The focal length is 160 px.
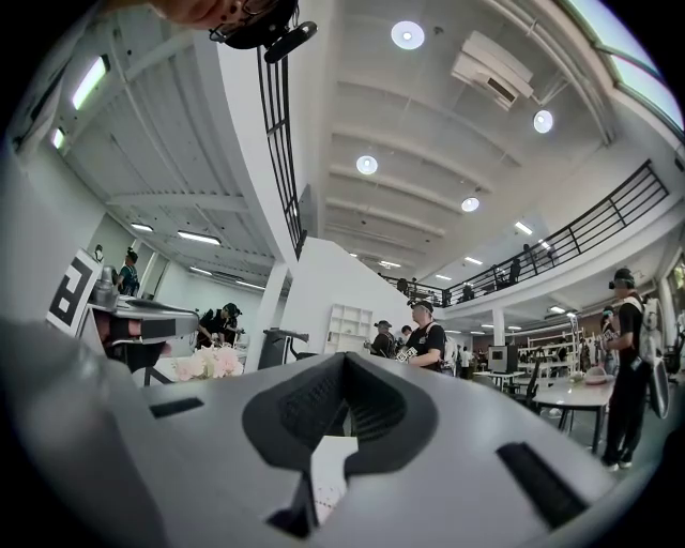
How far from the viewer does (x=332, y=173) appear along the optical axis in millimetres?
5613

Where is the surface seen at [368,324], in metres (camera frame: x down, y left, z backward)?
(1.316, -0.591, -4.015)

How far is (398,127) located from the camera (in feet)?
11.907

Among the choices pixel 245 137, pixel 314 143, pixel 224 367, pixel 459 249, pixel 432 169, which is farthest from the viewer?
pixel 459 249

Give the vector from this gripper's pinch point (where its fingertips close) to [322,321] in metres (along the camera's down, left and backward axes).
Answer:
(1.142, 0.562, -3.792)

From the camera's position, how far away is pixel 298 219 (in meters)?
4.111

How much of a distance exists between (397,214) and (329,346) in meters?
6.164

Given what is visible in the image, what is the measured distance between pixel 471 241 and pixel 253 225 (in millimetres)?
7820

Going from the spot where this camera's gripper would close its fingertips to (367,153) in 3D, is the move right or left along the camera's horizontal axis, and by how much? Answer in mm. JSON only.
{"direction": "right", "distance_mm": 746}

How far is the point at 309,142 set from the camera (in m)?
3.339

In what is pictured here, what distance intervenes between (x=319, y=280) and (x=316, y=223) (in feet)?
9.596

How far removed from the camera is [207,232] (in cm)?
304.3

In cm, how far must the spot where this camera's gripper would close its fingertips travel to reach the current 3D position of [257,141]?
197.6

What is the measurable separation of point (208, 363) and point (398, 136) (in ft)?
19.516

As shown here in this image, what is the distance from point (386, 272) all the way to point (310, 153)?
8.367 metres

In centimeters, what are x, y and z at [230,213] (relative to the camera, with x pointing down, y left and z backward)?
(-105.2, 201.3, -239.1)

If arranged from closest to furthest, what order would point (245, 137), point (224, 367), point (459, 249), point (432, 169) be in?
point (224, 367) < point (245, 137) < point (432, 169) < point (459, 249)

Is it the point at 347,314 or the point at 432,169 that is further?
the point at 432,169

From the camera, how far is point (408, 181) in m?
5.382

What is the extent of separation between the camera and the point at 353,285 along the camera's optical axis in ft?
14.342

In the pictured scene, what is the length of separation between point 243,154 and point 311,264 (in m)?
3.404

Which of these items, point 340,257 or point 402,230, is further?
point 402,230

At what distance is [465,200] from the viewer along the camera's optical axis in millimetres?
3988

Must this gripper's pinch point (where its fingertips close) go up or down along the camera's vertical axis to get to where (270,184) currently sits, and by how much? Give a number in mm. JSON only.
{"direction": "up", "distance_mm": 1185}

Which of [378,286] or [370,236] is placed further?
[370,236]

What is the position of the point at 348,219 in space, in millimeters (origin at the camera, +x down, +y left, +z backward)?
(-2603, -133, -7619)

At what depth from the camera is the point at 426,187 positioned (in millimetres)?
5449
